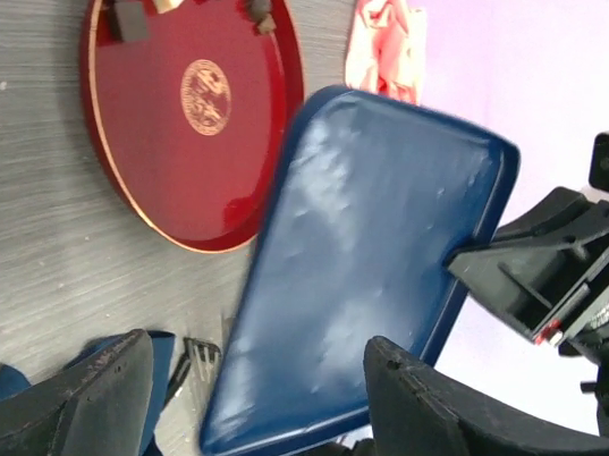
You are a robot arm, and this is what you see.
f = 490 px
(1) Along the gripper's pointing direction, would the red round tray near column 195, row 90 lie beyond a 20 inches advance?
A: Yes
B: No
Solution: B
(2) The red round tray, relative to the gripper: left side or right side?
A: left
B: right
Solution: A
